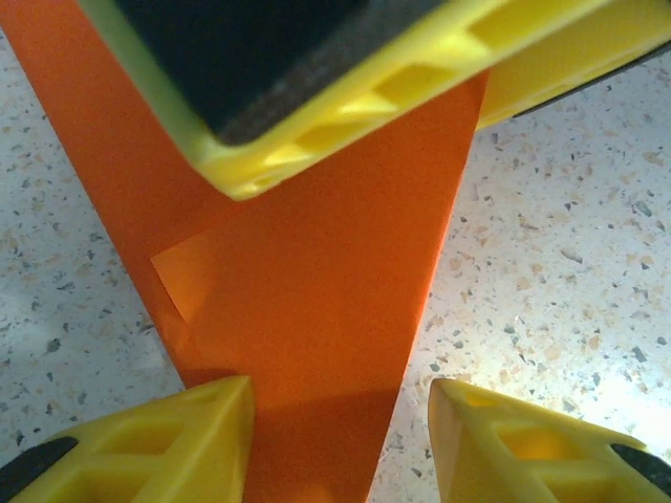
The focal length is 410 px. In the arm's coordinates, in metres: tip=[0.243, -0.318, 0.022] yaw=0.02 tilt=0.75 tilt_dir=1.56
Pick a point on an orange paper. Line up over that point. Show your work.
Orange paper: at (316, 284)
Spot straight below the gripper: (340, 398)
Gap right in the picture ~ -0.006 m
Gap up in the picture ~ 0.028 m
Picture right, in the arm's axes = (cos(yaw), sin(yaw)) = (cos(0.02), sin(0.02)) = (1.000, 0.020)
Picture up, in the arm's axes = (-sin(yaw), cos(yaw)) = (-0.020, 1.000)
Move = gap right * picture right + gap up * picture up = -0.006 * (1.000, 0.020) + 0.028 * (-0.020, 1.000) = (-0.007, 0.028) m
Goal = tip + move = (0.243, -0.318) + (-0.007, 0.028) = (0.236, -0.290) m
Length of the move = sqrt((-0.007)**2 + 0.028**2) = 0.029 m
Lined up already (within 0.02 m)? 0.029 >= 0.02, so no
